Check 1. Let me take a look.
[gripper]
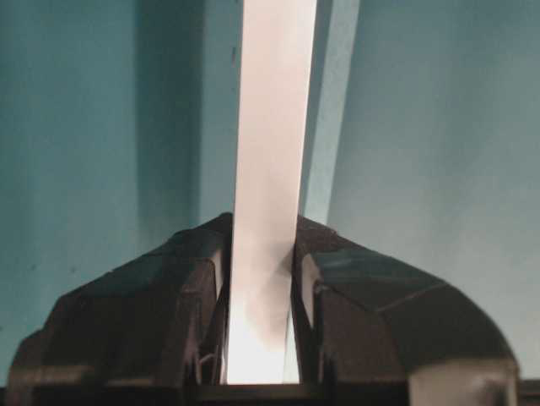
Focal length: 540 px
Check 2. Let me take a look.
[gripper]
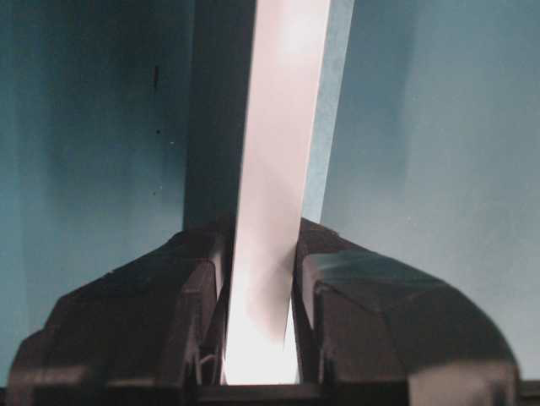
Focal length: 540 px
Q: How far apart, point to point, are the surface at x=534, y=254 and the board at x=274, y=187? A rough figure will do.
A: 4 inches.
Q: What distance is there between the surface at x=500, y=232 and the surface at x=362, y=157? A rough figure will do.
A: 2 inches.
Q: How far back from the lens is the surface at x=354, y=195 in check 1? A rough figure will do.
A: 11 inches.
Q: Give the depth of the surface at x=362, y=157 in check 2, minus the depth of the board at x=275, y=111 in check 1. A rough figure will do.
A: 2 inches.
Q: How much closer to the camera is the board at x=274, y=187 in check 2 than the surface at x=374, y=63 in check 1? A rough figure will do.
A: 5 inches.
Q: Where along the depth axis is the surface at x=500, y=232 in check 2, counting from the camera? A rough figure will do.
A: 7 inches.
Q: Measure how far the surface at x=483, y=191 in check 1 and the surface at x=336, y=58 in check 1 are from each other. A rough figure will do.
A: 4 inches.
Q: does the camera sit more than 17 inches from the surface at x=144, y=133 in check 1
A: No.
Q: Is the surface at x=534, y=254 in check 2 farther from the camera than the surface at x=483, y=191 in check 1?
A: No.
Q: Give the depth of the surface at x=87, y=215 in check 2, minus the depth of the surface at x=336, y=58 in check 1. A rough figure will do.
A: -3 inches.
